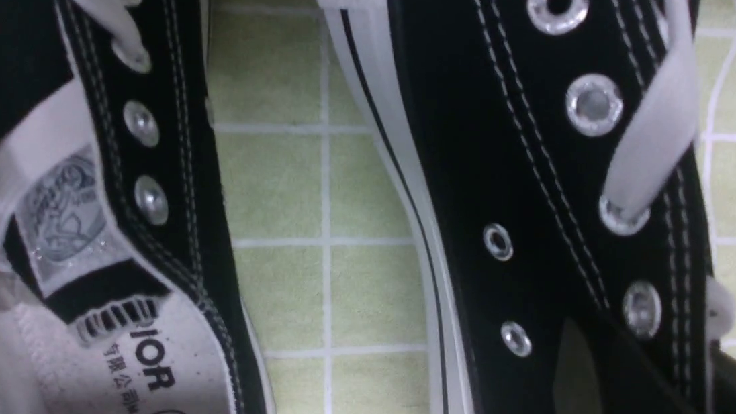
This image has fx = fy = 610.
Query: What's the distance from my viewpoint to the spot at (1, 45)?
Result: 0.127 meters
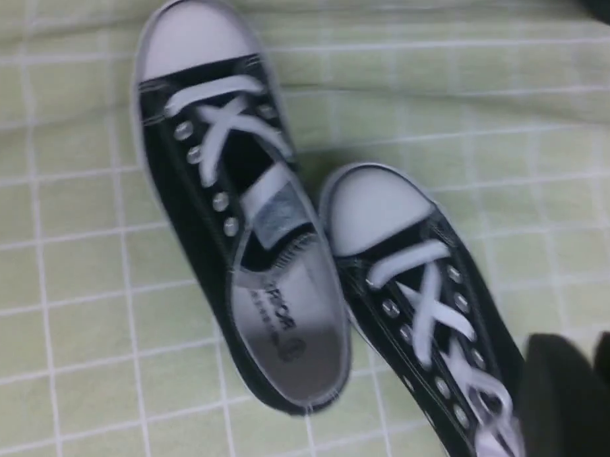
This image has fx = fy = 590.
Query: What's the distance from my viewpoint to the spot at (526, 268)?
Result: 0.413 meters
